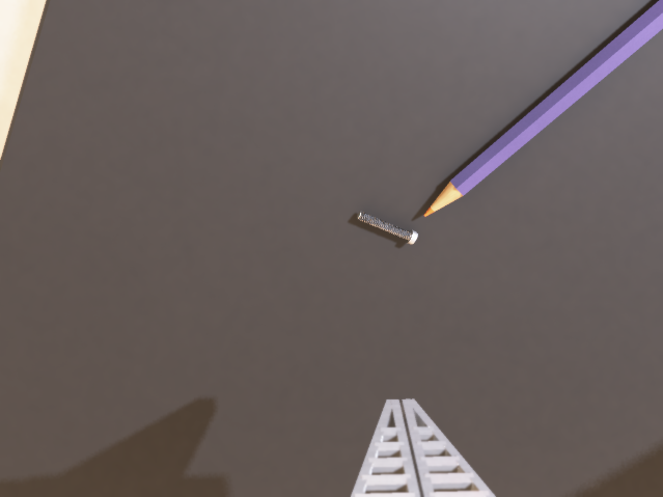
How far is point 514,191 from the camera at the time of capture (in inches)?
8.30

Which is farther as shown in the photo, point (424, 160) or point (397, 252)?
point (397, 252)

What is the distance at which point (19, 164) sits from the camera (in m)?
0.199

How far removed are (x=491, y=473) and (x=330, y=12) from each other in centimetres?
29.3

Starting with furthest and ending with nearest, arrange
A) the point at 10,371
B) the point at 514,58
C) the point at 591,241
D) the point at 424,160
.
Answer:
the point at 10,371 > the point at 591,241 > the point at 424,160 > the point at 514,58

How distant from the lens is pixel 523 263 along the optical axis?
9.09 inches

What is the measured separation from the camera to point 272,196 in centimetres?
20.9

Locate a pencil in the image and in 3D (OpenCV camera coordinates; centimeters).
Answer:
(554, 104), at (8.4, -5.4, 18.2)

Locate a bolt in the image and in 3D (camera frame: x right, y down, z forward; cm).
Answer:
[388, 227], at (2.5, -0.9, 21.4)

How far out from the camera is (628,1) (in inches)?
6.79

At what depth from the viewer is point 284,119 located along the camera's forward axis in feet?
0.629

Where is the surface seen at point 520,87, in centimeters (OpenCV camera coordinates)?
(7.3, -6.2, 18.8)

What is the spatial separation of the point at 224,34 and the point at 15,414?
0.801ft

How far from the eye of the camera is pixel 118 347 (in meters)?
0.252

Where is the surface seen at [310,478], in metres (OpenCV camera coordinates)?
(-0.013, 0.149, 0.317)

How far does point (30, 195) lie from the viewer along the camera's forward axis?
0.206m

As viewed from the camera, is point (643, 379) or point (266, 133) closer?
point (266, 133)

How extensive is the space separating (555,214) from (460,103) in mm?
70

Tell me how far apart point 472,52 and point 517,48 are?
1.6 cm
